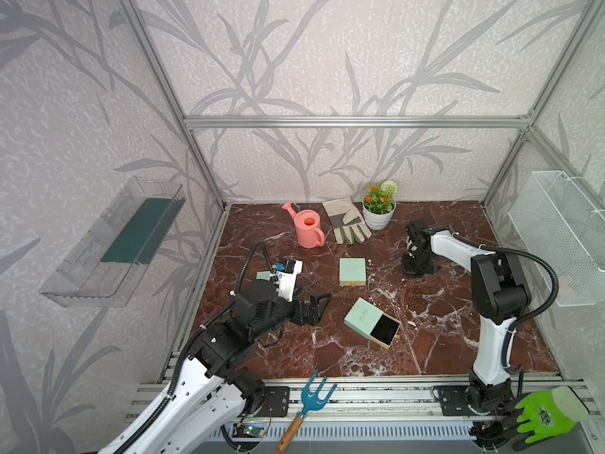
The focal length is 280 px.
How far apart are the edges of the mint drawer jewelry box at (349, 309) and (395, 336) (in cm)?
16.0
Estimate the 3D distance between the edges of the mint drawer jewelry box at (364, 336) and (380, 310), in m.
0.094
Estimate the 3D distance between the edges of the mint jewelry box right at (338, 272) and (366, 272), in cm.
9.8
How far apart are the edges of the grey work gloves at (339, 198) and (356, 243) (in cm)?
24.3
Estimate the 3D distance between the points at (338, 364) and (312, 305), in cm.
31.6
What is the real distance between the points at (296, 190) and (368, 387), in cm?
80.6
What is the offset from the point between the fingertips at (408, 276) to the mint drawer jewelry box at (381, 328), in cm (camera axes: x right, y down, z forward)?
-11.7, 13.1, -15.2
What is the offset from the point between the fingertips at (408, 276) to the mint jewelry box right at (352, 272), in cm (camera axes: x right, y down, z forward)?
-19.9, -1.9, -1.6
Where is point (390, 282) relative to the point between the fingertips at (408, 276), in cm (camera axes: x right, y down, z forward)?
-6.6, 2.0, -0.6
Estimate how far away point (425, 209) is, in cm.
121.7
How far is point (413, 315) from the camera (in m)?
0.909
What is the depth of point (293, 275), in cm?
61.4
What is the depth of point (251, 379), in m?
0.672
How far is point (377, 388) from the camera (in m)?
0.784
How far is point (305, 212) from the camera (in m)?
1.041
